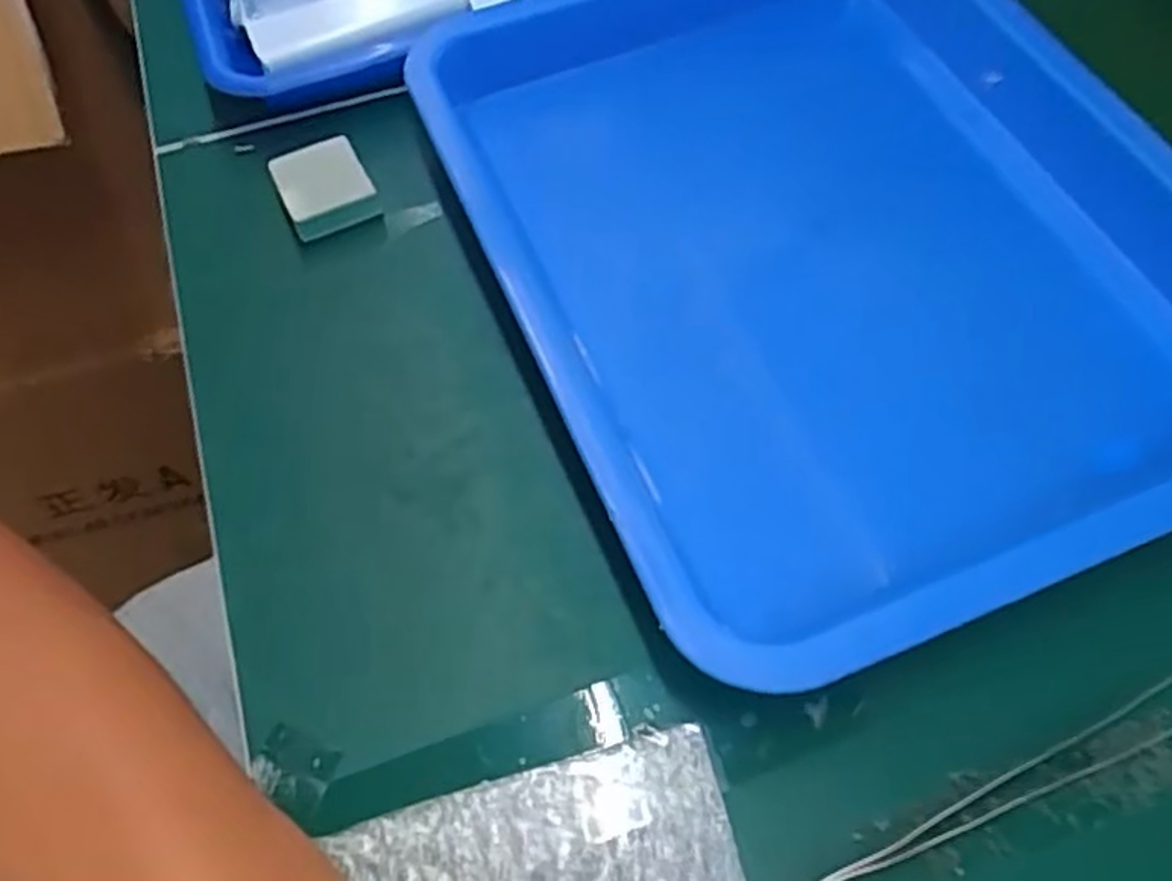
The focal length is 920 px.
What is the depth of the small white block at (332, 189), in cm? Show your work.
Endpoints: (281, 205), (366, 171)
Real size: about 3.9 cm
Size in pixels = sqrt((366 - 281)^2 + (205 - 171)^2) = 92 px
Distance from the camera = focal length * real size / size in pixels = 920 * 3.9 / 92 = 39.0 cm
